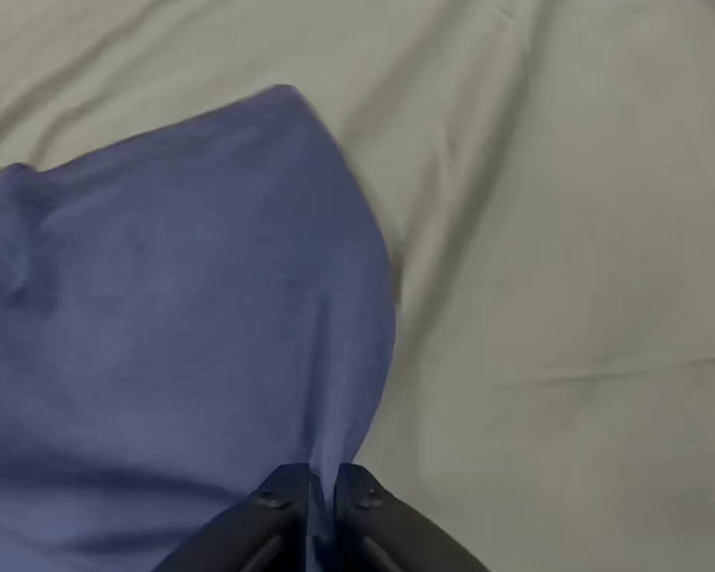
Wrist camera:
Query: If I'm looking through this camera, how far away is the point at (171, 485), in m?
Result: 0.15
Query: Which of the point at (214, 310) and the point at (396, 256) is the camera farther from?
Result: point at (214, 310)
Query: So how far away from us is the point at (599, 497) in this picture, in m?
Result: 0.11
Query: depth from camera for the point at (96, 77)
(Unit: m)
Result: 0.21
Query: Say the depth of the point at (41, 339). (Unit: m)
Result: 0.17
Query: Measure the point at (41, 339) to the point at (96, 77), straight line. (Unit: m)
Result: 0.15
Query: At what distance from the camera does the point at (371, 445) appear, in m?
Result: 0.13
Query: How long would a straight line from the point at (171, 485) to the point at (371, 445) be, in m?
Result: 0.08
